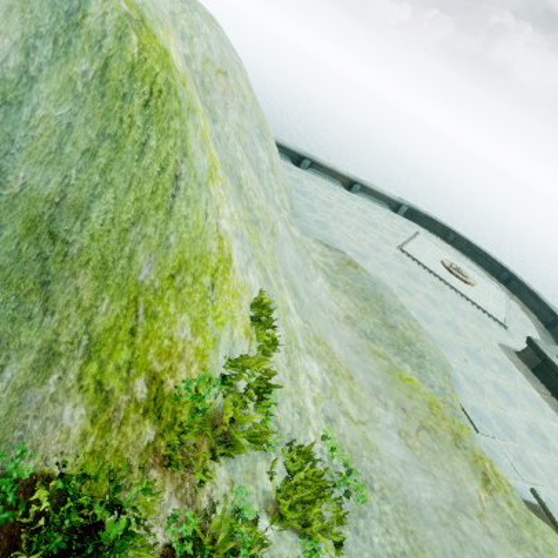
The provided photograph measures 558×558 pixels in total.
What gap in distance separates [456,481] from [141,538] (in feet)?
23.7

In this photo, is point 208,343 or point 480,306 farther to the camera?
point 480,306

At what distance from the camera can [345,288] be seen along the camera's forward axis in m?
14.2

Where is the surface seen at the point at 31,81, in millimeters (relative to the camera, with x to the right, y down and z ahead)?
(-2124, -1684, 3362)

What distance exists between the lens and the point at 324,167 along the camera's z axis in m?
25.4

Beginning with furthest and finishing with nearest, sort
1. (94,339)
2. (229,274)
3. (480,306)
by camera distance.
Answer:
(480,306), (229,274), (94,339)

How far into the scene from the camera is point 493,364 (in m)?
17.3

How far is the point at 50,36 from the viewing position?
10.9ft

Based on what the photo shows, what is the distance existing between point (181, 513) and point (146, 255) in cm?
286

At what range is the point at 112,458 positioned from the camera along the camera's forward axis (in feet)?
15.0

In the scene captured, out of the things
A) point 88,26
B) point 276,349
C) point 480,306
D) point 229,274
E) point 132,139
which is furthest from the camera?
point 480,306

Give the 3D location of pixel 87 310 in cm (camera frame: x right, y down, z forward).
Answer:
(-187, 30, 417)

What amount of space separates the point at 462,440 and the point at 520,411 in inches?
217

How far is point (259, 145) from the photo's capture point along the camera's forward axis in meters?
16.2

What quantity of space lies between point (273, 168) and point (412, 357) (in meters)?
8.63

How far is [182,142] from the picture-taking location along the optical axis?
4.63 meters

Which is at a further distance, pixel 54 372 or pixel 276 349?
pixel 276 349

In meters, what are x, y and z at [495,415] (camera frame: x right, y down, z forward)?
(6.07, 3.77, 14.24)

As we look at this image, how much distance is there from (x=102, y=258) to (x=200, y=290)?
1491mm

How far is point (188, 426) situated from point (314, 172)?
2204 cm

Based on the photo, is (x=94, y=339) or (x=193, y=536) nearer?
(x=94, y=339)

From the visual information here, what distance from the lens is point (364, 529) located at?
728 cm

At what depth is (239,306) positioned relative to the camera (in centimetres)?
630
